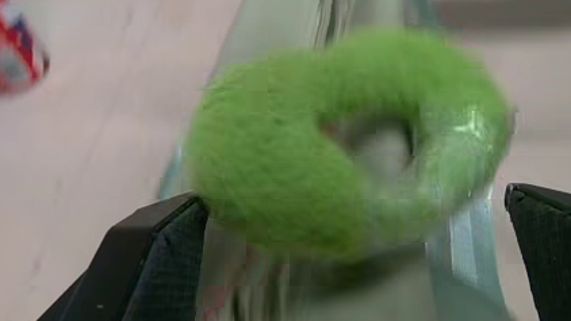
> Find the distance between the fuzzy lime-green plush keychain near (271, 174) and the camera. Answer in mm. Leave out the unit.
96
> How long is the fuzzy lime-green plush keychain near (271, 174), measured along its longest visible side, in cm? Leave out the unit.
6.7
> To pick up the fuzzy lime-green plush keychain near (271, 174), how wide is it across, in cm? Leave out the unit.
4.3
